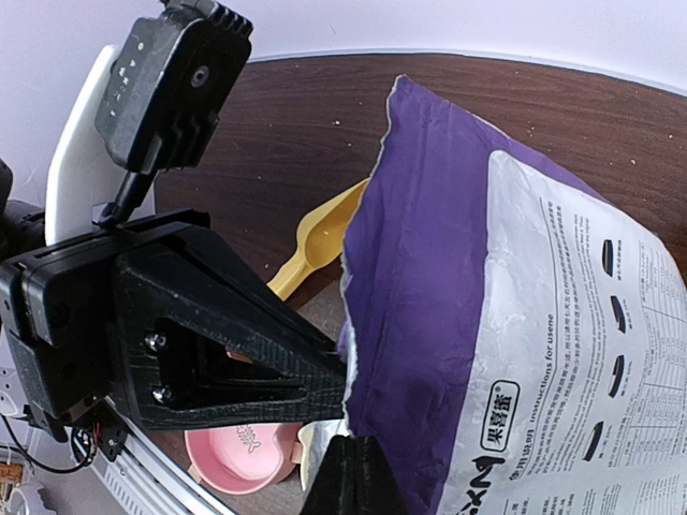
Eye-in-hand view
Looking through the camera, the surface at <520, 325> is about 12.0 centimeters away.
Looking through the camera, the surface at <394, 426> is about 10.2 centimeters away.
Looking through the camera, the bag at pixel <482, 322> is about 11.5 centimeters away.
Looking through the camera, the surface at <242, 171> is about 55.0 centimeters away.
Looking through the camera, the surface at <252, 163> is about 54.8 centimeters away.
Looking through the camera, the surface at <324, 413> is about 10.2 centimeters away.
